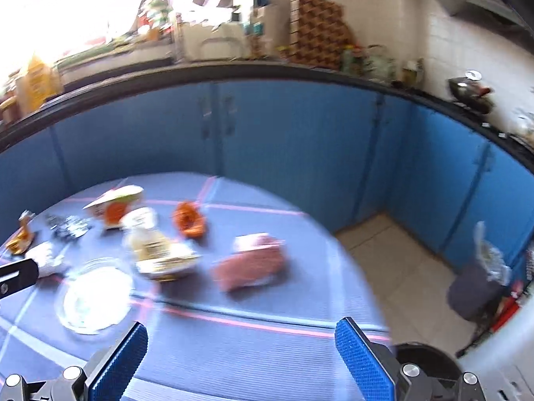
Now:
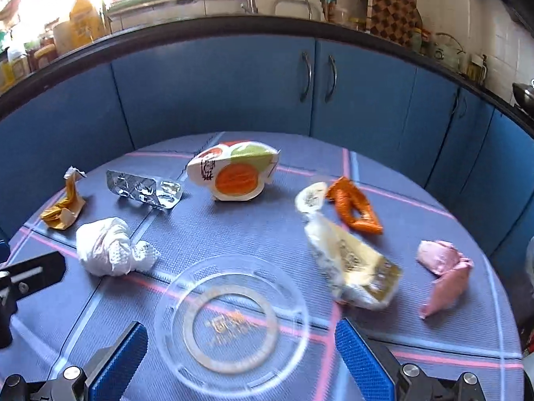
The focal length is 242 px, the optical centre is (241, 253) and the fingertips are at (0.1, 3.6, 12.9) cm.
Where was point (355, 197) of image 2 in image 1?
[191, 213]
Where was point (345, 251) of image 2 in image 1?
[157, 248]
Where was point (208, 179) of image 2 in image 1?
[101, 215]
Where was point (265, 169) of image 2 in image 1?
[135, 204]
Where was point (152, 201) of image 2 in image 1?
[70, 232]
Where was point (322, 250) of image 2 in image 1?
[132, 247]
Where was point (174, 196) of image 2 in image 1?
[85, 228]
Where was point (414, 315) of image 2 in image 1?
[215, 289]
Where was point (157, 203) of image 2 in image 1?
[73, 233]
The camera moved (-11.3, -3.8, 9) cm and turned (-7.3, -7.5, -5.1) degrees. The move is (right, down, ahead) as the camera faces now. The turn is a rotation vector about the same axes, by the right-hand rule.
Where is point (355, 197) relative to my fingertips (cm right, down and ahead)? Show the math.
Same point in image 1: (191, 213)
Lens distortion: too large to triangulate
Depth ≈ 18.9 cm
Right of the camera ≈ 10.0 cm
Down from the camera ≈ -4.9 cm
From the fingertips = (right, down, depth) - fingertips = (10.0, -4.9, 18.9) - (0.1, 3.6, 12.9) = (9.9, -8.5, 6.0) cm
Between the fingers? no
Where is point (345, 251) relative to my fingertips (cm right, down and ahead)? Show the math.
Same point in image 1: (157, 248)
Lens distortion: small
Corrected for the turn = (157, 248) rotated by (7.3, 7.5, 5.1) degrees = (192, 212)
Disparity in x = 192 - 345 = -153 px
Pixels from centre = 192 - 241 = -49 px
Depth = (focal length · move right - pixels from centre · move ahead) / disparity = (242 · (-11.3) - (-49) · 9) / (-153) = (-2734.6 - (-441)) / (-153) = -2293.6 / (-153) = 15.0 cm
Right of the camera ≈ 6.9 cm
Down from the camera ≈ -0.1 cm
From the fingertips = (right, down, depth) - fingertips = (6.9, -0.1, 15.0) - (0.1, 3.6, 12.9) = (6.8, -3.7, 2.1) cm
Between the fingers? no
